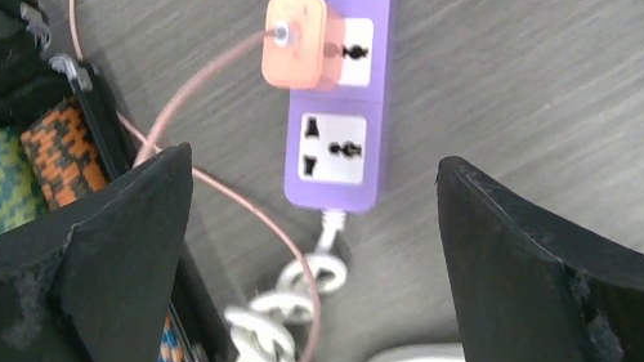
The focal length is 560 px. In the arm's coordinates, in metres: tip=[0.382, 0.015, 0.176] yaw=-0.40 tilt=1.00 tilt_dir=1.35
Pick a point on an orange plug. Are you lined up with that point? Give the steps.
Orange plug: pixel (296, 40)
Spot straight below the gripper: (397, 159)
Offset right in the image ~ -0.033 m
Offset up in the image ~ 0.052 m
Image right, in the arm's axes = (cos(yaw), sin(yaw)) = (cos(-0.40), sin(-0.40)) = (0.921, -0.389)
Image up, in the arm's axes = (-sin(yaw), cos(yaw)) = (0.389, 0.921)
Move = offset right * image right + offset up * image up = -0.033 * (0.921, -0.389) + 0.052 * (0.389, 0.921) = (-0.010, 0.061) m
New position = tip + move = (0.382, 0.015) + (-0.010, 0.061) = (0.372, 0.076) m
Distance to move = sqrt((-0.010)**2 + 0.061**2) = 0.062 m
Lined up (within 0.02 m)? 0.062 >= 0.02, so no
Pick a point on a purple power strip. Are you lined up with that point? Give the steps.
Purple power strip: pixel (338, 141)
Spot straight below the gripper: (397, 159)
Offset right in the image ~ -0.025 m
Offset up in the image ~ 0.009 m
Image right, in the arm's axes = (cos(yaw), sin(yaw)) = (cos(-0.40), sin(-0.40)) = (0.921, -0.389)
Image up, in the arm's axes = (-sin(yaw), cos(yaw)) = (0.389, 0.921)
Move = offset right * image right + offset up * image up = -0.025 * (0.921, -0.389) + 0.009 * (0.389, 0.921) = (-0.020, 0.018) m
New position = tip + move = (0.382, 0.015) + (-0.020, 0.018) = (0.362, 0.033) m
Distance to move = sqrt((-0.020)**2 + 0.018**2) = 0.027 m
Lined up (within 0.02 m)? 0.027 >= 0.02, so no
